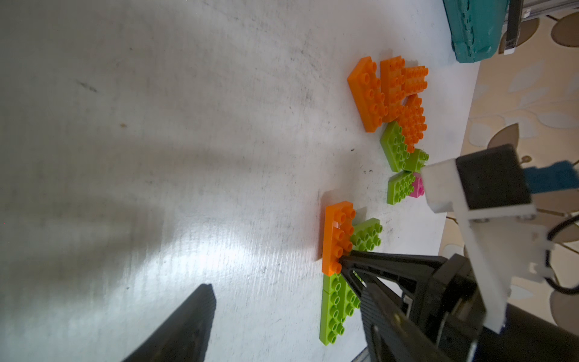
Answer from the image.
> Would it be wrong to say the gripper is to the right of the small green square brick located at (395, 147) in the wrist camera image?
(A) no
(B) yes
(B)
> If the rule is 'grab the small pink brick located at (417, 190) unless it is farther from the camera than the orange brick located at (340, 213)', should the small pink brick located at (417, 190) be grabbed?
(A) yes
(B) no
(B)
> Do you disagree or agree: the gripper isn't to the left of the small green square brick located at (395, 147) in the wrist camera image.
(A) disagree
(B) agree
(A)
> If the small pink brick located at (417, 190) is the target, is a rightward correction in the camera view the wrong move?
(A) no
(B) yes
(A)
